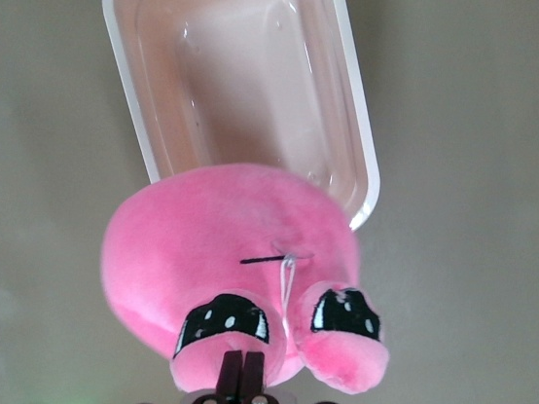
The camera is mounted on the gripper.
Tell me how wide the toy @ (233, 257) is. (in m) 0.145 metres
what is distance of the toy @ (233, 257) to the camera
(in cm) 20.6 centimetres
